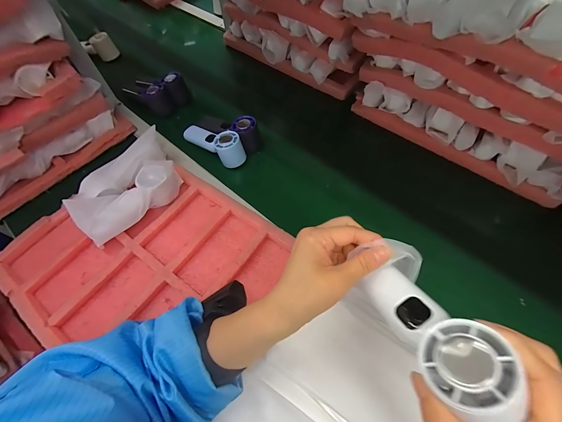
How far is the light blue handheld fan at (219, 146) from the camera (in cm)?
58.4
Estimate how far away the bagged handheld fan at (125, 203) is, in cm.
48.3
